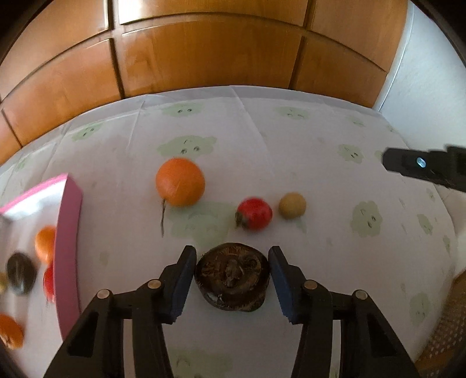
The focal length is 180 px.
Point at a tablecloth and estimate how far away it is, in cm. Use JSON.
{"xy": [291, 131], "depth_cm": 23.8}
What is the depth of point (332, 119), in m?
0.29
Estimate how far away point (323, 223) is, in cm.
15.8
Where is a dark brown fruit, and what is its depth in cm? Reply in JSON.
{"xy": [232, 276], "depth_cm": 9.7}
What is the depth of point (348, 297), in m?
0.07
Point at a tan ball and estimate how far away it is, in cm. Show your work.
Position in the image: (292, 205)
Opposite edges: (292, 192), (292, 219)
Size in the image = 219 - 192 = 27 px
Physical size: about 2.4 cm
Depth = focal length * physical size / size in the image = 180 * 2.4 / 27 = 16.0 cm
